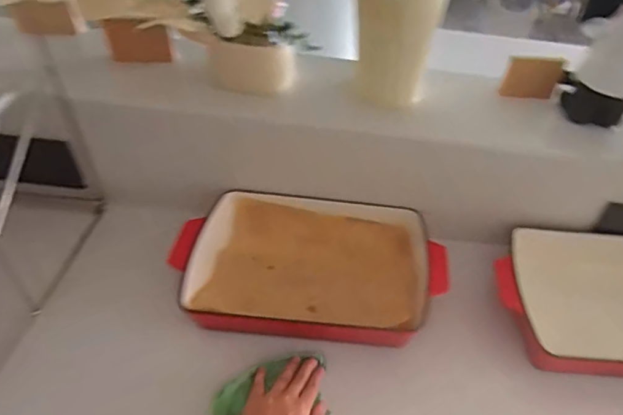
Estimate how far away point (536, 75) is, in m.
0.740
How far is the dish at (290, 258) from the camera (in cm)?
69.8
